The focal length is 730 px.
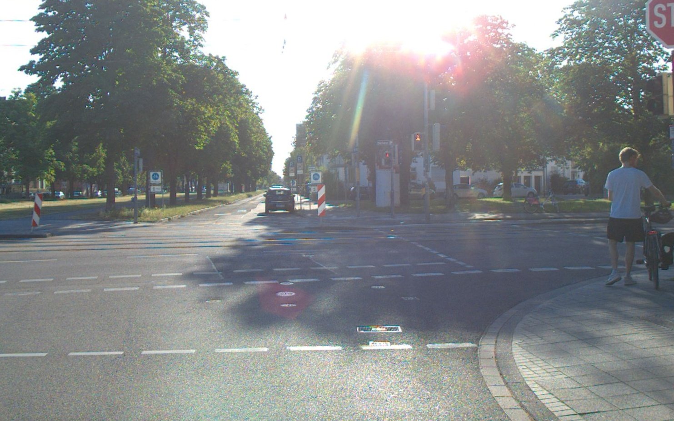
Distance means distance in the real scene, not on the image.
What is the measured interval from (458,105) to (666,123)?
10.0 meters

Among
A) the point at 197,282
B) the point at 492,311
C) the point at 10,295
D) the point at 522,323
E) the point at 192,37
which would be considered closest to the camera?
the point at 522,323

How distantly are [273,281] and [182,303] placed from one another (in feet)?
6.97

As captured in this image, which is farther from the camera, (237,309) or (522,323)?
(237,309)

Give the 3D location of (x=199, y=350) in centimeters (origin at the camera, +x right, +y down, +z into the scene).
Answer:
(-131, 128, 701)

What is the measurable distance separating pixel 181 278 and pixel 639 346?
7.59m

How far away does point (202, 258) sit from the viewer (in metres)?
15.0

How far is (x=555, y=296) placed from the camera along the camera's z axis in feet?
33.2

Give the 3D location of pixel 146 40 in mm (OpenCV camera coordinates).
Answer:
(-9998, -8495, 37984)

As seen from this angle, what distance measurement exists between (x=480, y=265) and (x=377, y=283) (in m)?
2.66

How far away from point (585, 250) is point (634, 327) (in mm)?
8132

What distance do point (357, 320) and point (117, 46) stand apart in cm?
3184

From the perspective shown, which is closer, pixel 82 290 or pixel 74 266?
pixel 82 290

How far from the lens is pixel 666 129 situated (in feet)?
110

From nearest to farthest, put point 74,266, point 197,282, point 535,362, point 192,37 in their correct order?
1. point 535,362
2. point 197,282
3. point 74,266
4. point 192,37

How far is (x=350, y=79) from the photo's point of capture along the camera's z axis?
154ft

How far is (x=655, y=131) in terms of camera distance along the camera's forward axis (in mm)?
33364

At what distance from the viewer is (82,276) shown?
12.6 metres

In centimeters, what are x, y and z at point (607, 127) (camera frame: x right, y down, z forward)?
(1221, -355, 3333)

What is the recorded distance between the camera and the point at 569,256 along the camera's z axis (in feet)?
47.1

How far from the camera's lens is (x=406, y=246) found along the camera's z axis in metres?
17.0

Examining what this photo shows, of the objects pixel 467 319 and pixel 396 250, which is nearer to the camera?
pixel 467 319

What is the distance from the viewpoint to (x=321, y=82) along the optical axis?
188 feet
